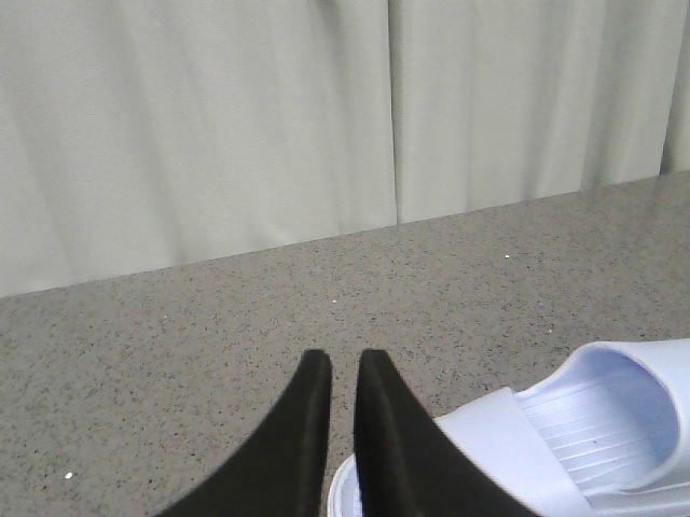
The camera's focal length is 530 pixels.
Operator: Measure the straight-line distance from the slipper at x=605, y=432 to the spot at pixel x=187, y=378.
A) 244.3 centimetres
B) 29.9 centimetres
C) 121.3 centimetres
D) 60.2 centimetres
Robot: B) 29.9 centimetres
Operator: Camera-to-spot at pixel x=542, y=500 range?
A) 26.6 centimetres
B) 18.4 centimetres
Robot: A) 26.6 centimetres
Operator: Quick check: how far is the spot at pixel x=154, y=280 from the spot at pixel x=542, y=500?
A) 41.3 centimetres
B) 28.8 centimetres
Robot: A) 41.3 centimetres
Operator: please estimate depth for the slipper at x=605, y=432
A) 8.0 centimetres
B) 15.8 centimetres
C) 31.5 centimetres
D) 4.0 centimetres
Robot: C) 31.5 centimetres
Operator: From the camera, how far is the spot at pixel x=28, y=120?
A) 66.7 centimetres
B) 96.9 centimetres
C) 45.9 centimetres
Robot: C) 45.9 centimetres
